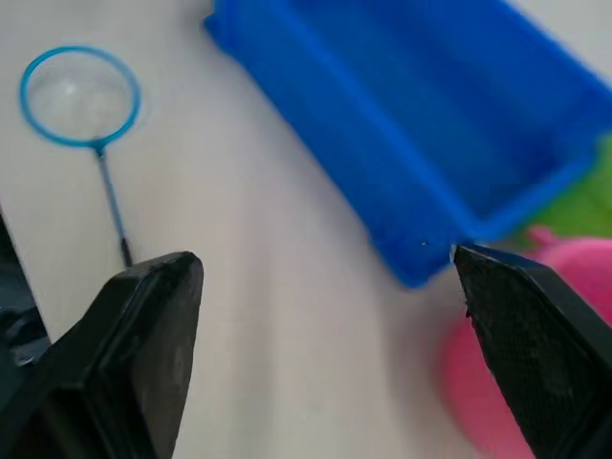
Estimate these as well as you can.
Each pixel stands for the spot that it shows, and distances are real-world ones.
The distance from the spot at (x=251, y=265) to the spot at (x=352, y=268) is 6.5 centimetres.
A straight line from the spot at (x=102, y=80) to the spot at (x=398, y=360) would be 27.6 centimetres long.
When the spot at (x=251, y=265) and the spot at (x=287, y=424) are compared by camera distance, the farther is the spot at (x=251, y=265).
